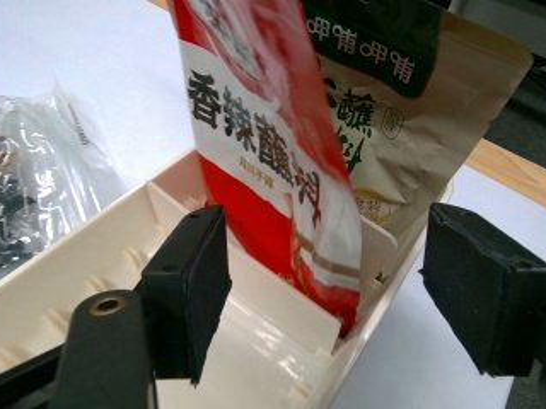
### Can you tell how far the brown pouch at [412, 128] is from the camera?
145 millimeters.

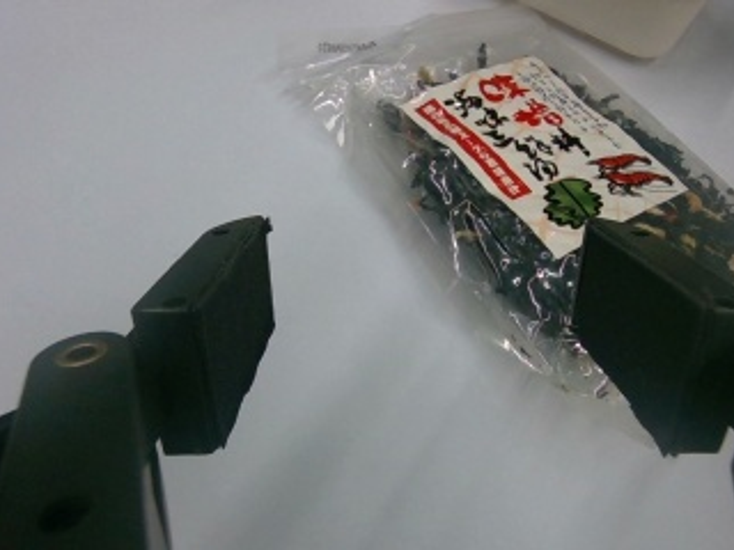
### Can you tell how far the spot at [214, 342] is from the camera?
80 millimeters.

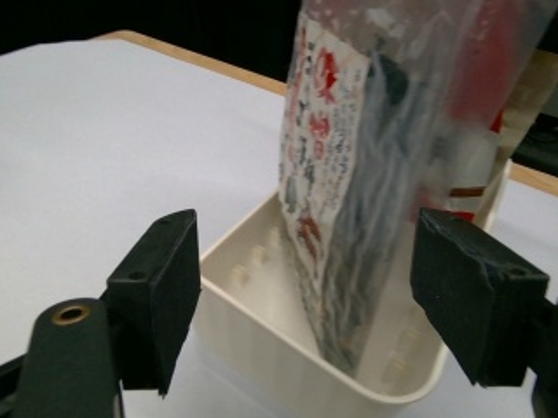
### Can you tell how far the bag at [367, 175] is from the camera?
159 millimeters.

